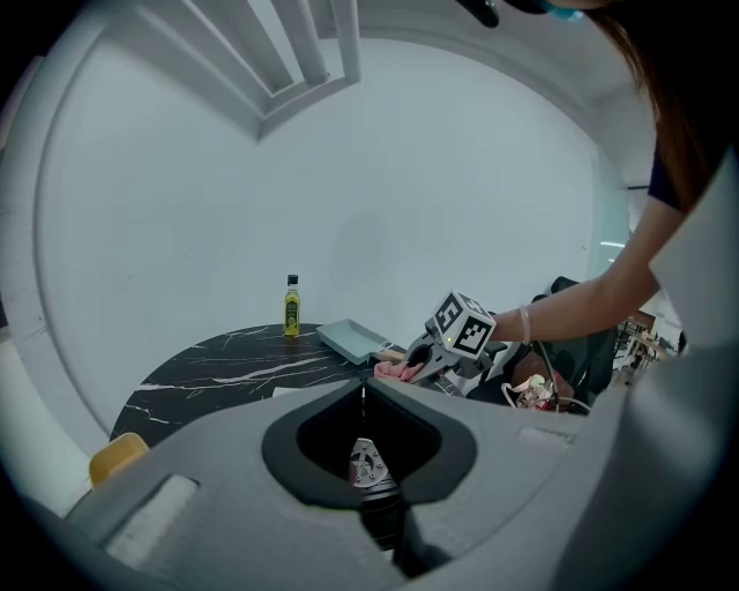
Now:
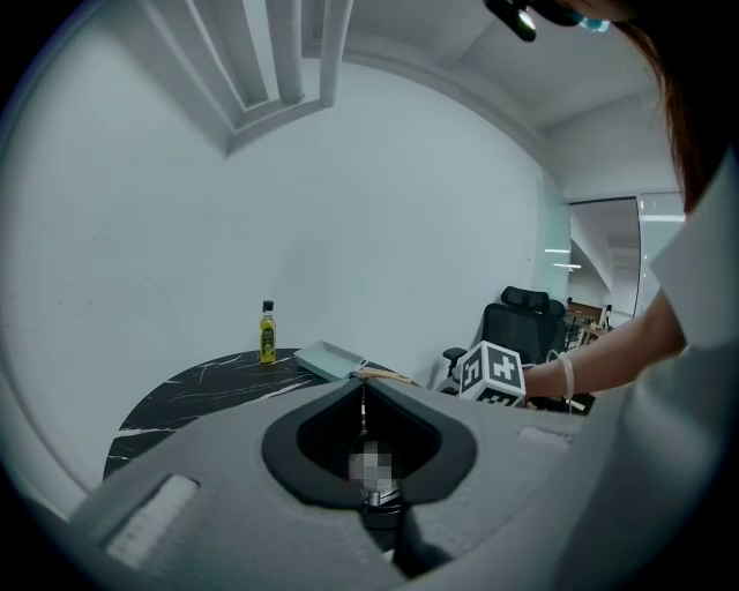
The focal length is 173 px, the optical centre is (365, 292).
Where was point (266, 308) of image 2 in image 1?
[291, 282]
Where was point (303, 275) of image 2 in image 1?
[334, 253]
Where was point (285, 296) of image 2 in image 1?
[317, 273]
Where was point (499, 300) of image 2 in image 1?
[548, 291]
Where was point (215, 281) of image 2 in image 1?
[251, 259]
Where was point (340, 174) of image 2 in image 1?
[371, 149]
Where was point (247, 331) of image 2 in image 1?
[281, 307]
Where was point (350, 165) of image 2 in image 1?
[381, 139]
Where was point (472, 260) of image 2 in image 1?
[521, 242]
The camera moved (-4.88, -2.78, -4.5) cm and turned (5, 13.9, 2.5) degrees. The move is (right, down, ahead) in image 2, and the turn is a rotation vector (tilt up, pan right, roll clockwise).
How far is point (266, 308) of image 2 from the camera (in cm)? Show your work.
Match in image 1: (291, 282)
Lens distortion: too large to triangulate
Estimated depth ≈ 50.7 cm
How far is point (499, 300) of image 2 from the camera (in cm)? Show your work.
Match in image 1: (548, 291)
Lens distortion: too large to triangulate
Estimated depth ≈ 118.0 cm
